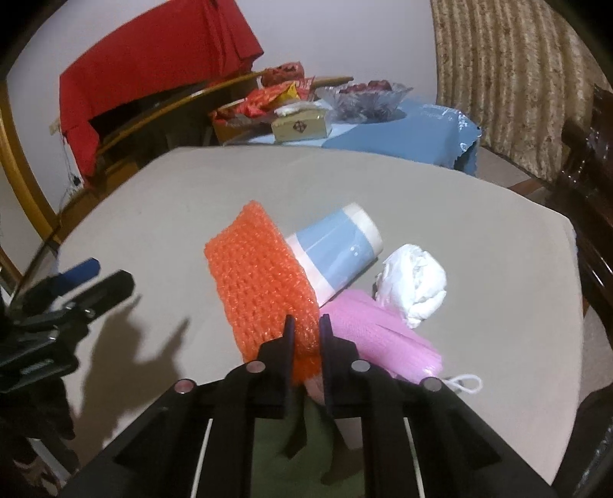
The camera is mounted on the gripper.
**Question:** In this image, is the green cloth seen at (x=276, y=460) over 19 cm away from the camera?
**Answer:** no

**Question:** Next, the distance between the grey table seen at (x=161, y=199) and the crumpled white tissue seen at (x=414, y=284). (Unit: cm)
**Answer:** 50.6 cm

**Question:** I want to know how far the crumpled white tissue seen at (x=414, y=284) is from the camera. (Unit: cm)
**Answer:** 14.0 cm

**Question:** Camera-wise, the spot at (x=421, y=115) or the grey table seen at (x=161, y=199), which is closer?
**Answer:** the grey table seen at (x=161, y=199)

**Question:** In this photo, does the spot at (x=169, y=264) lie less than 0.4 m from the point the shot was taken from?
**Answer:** yes

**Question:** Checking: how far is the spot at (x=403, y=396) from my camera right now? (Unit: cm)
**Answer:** 6.6 cm

